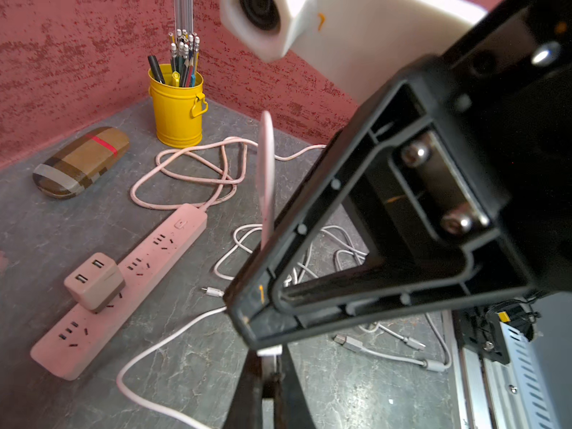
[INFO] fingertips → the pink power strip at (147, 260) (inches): 10.2
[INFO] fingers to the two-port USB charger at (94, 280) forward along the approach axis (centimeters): 12.1
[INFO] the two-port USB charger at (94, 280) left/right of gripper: left
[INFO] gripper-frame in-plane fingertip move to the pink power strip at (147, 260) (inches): left by 5.9, down by 3.8
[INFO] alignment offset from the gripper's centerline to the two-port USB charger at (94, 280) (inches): left by 6.5, down by 2.7
